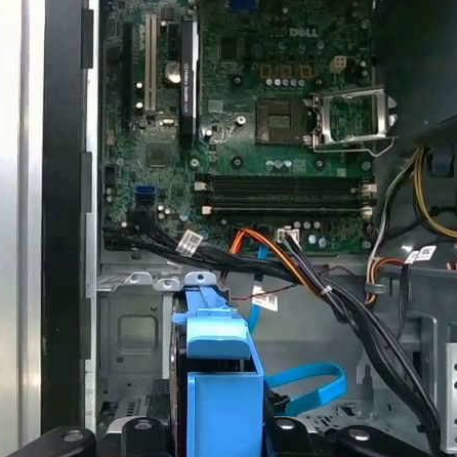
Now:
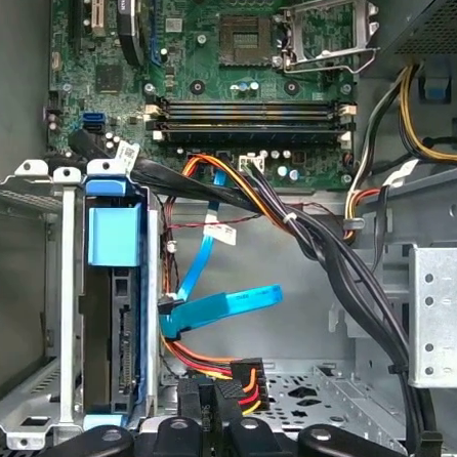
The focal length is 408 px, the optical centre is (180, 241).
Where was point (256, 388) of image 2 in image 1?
hidden
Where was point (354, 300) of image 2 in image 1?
[388, 371]
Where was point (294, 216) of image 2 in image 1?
[330, 288]
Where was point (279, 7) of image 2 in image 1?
[308, 93]
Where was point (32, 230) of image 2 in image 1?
hidden
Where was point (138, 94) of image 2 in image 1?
[184, 168]
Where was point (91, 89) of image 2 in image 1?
[142, 163]
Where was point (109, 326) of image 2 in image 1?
hidden
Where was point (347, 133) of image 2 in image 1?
[370, 209]
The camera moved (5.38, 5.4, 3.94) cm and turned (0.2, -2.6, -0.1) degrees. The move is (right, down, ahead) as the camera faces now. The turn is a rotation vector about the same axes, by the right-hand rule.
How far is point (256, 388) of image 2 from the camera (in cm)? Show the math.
In image 1: hidden, so can't triangulate
Estimated depth: about 19.1 cm
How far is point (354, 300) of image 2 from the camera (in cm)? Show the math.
In image 1: (388, 371)
Lens distortion: small
Without the rotation = (388, 371) rotated by (-0.2, 2.6, 0.1) degrees = (412, 376)
Parallax in y = 376 - 300 = 76 px
Pixels from centre = 376 - 241 = 135 px
Depth = (focal length * move down - pixels from centre * move ahead) / parallax = (408 * 5.4 - 135 * 3.94) / 76 = (2203.2 - 531.9) / 76 = 1671.3 / 76 = 22.0 cm
